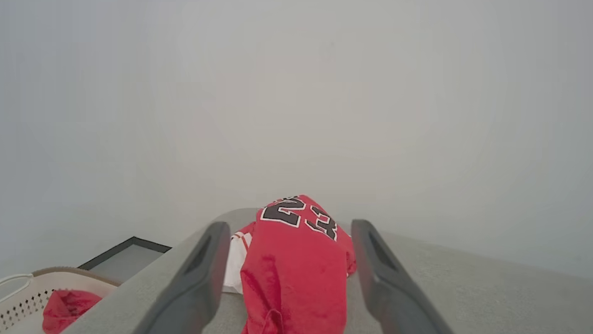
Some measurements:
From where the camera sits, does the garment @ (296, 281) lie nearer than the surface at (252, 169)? yes
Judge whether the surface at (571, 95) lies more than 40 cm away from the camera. yes
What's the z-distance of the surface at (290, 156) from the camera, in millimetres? 812 mm
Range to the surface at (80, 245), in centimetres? 90.2 cm
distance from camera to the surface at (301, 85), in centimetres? 74.8 cm
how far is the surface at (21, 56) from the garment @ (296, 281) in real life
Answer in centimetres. 77.5 cm
